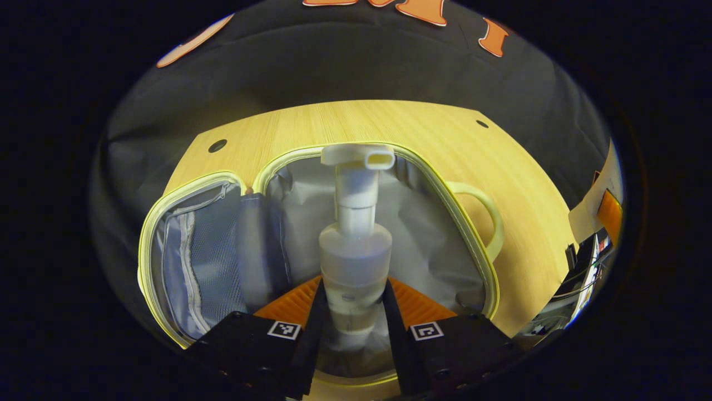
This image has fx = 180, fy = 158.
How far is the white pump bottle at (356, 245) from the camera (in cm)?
10.0
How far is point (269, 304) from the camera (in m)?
0.089
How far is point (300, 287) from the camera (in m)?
0.118
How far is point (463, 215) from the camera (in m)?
0.178
